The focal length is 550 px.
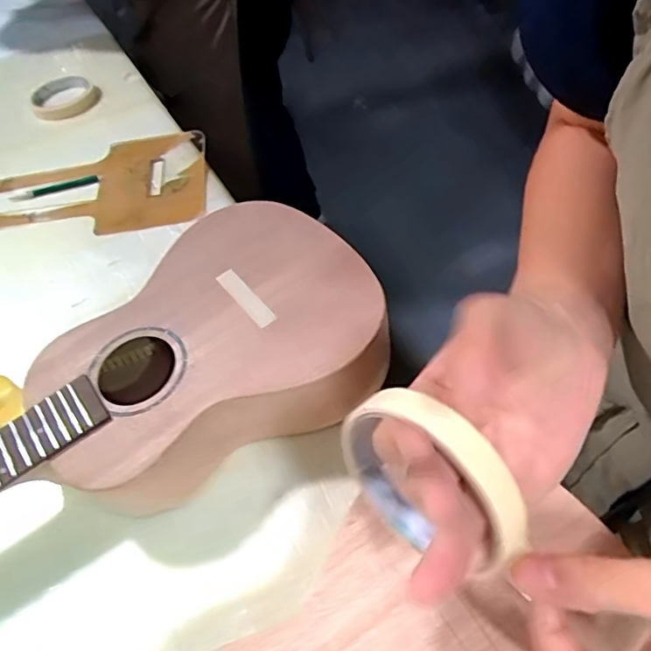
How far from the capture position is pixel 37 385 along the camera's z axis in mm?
419

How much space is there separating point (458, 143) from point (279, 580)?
1.871 m

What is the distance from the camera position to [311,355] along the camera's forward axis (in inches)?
15.53

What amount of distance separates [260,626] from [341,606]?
3.73 inches

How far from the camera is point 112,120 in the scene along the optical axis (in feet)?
2.510

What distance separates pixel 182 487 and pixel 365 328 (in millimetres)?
186

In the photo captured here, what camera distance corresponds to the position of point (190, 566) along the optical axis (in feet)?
1.250

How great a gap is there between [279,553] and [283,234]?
0.249 metres

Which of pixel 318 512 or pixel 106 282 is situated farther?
pixel 106 282

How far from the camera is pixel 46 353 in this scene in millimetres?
431

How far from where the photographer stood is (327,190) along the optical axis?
167.7 centimetres

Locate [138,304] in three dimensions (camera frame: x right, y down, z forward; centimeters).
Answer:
(-15.2, -1.7, 44.8)

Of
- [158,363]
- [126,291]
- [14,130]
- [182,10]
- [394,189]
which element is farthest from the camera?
[394,189]

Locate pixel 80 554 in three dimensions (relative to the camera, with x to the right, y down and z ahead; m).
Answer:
(-0.174, 0.163, 0.394)

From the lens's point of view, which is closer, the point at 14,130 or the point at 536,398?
the point at 536,398

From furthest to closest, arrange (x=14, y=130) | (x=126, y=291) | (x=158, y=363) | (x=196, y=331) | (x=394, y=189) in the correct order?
(x=394, y=189) → (x=14, y=130) → (x=126, y=291) → (x=158, y=363) → (x=196, y=331)

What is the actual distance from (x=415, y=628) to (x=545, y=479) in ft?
0.379

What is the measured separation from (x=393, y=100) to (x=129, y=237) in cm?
144.2

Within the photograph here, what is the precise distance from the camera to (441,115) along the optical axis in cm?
190.5

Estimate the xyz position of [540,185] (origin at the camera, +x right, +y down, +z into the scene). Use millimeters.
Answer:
(132, -86, 340)

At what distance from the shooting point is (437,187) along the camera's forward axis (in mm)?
1965

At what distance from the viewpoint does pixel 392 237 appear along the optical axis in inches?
74.50
